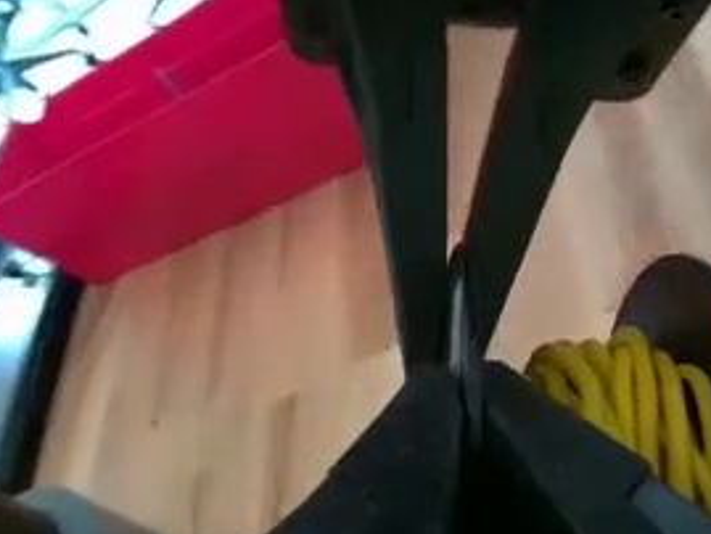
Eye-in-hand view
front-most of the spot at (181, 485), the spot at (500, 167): the spot at (500, 167)
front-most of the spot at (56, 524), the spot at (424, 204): the spot at (424, 204)
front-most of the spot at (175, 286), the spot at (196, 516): the spot at (196, 516)
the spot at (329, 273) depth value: 48.7 centimetres
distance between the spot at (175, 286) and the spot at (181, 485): 15.8 centimetres
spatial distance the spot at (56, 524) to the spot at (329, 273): 19.1 centimetres
